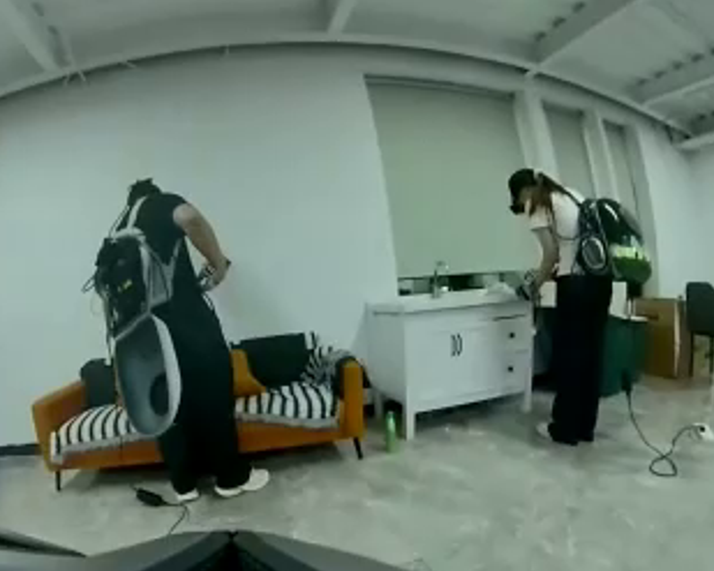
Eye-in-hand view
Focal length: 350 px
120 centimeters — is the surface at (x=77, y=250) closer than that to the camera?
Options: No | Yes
No

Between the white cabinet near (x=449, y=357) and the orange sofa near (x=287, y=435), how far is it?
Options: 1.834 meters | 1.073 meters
1.073 meters

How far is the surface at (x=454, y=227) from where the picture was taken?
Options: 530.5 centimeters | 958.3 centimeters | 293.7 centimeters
293.7 centimeters

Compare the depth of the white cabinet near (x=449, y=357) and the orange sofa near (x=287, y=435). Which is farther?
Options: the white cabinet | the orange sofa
the white cabinet

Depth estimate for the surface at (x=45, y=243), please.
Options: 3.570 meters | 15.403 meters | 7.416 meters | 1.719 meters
1.719 meters

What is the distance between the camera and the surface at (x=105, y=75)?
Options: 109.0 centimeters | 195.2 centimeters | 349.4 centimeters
195.2 centimeters

